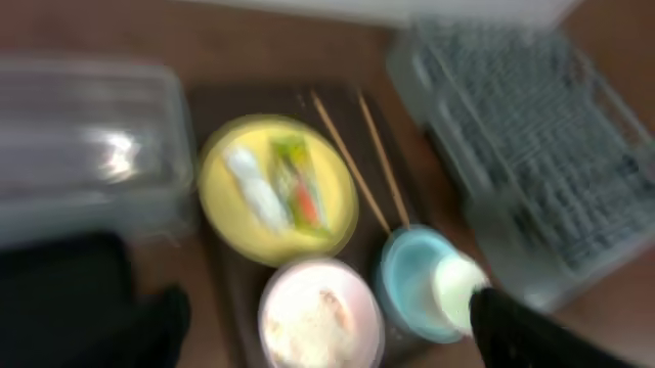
Estimate depth: point (x=338, y=42). (in mm) A rough figure will do. Digits only. 591
Estimate depth: point (x=85, y=191). (in mm) A rough figure will do. Digits only. 331
Estimate depth: point (x=256, y=123). (in mm) A rough figure will do. Digits only. 438
Estimate depth: point (x=211, y=315). (in mm) A rough figure will do. Digits only. 323
Estimate depth: point (x=341, y=351). (in mm) A rough figure will do. Digits only. 339
Estimate depth: point (x=439, y=217). (in mm) A rough figure will do. Digits only. 495
So how far away from us is point (x=181, y=277) in this picture? (in mm) A rough figure will do. Digits only. 329
Please estimate how far point (x=256, y=123) lies from point (x=181, y=277). (in mm) A rough figure will do. Digits only. 211
